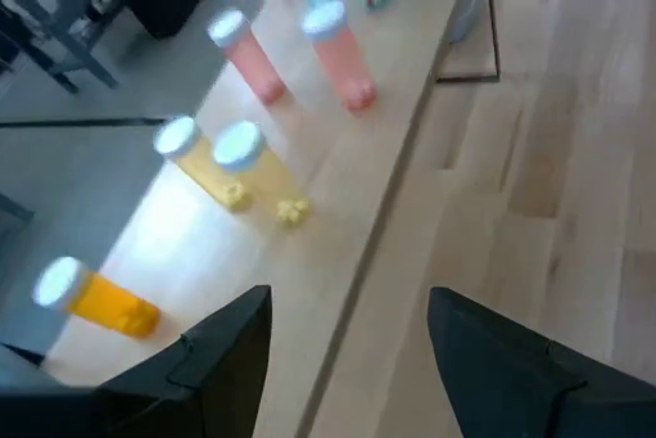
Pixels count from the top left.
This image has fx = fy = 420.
- the orange bottle @ column 73, row 289 sideways distance from gripper (m): left by 0.130
- the white cap @ column 241, row 140 separation from fingertips (m): 0.117
- sideways alignment to the pink bottle @ column 326, row 30 (m): left by 0.007
- remaining fingertip advance to the orange bottle @ column 73, row 289 (m): 0.082
- the pink bottle @ column 326, row 30 forward offset from the gripper tips along the gripper's pointing direction (m): 0.148
- up/down move to align with the pink bottle @ column 326, row 30 (tool frame) (m): up by 0.082
